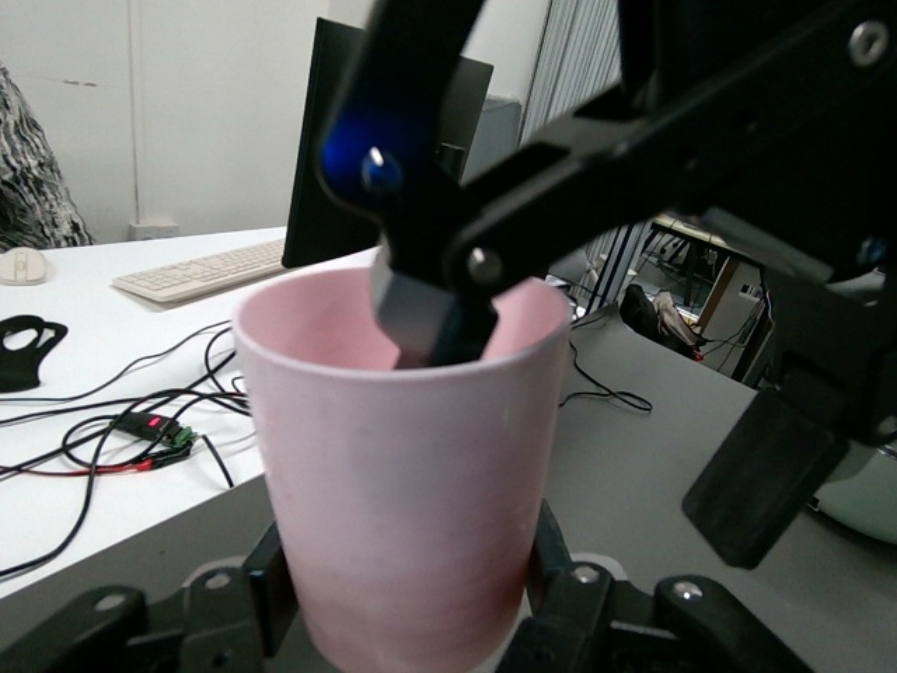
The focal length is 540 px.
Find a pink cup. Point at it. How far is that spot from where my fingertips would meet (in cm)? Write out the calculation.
Where the fingertips would meet: at (419, 547), depth ≈ 16.4 cm
Pink cup: at (407, 473), depth ≈ 8.5 cm
Forward = object depth - fingertip depth = 8.5 - 16.4 = -7.9 cm
Right of the fingertips ≈ 0.3 cm
Down from the fingertips ≈ -4.2 cm
Total distance = sqrt(forward^2 + right^2 + down^2) = sqrt((-7.9)^2 + 0.3^2 + (-4.2)^2) = 9.0 cm
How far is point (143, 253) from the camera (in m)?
1.048
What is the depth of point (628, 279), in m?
1.316
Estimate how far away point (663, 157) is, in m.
0.092
